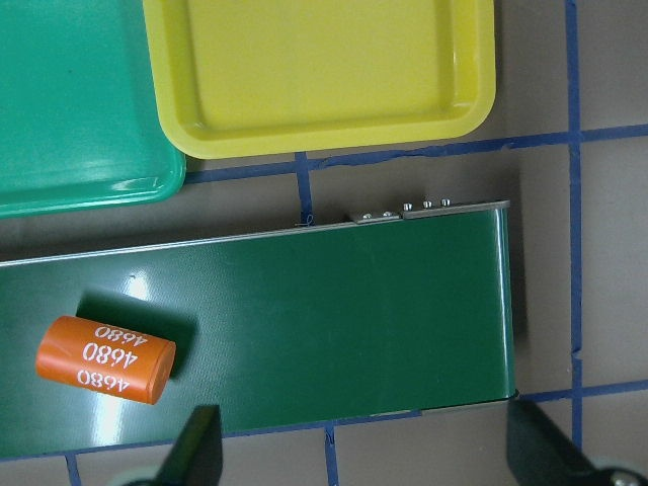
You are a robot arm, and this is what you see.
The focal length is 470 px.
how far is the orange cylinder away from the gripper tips I'd put it at 25.6 centimetres.
